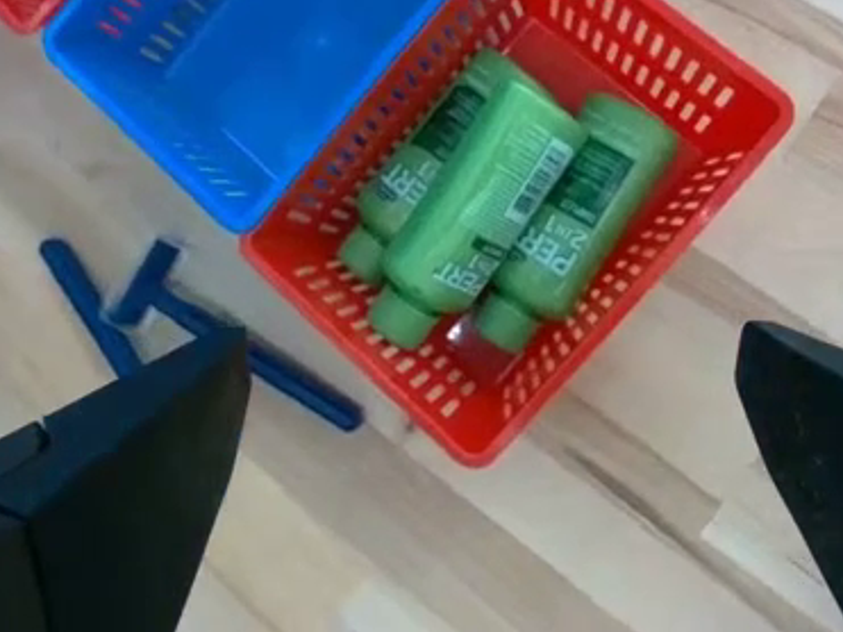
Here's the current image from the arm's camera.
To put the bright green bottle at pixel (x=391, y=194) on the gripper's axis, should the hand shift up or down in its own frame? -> down
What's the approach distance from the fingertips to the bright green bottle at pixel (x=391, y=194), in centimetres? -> 16.6 cm
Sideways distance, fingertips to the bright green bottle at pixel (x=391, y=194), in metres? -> 0.030 m to the left
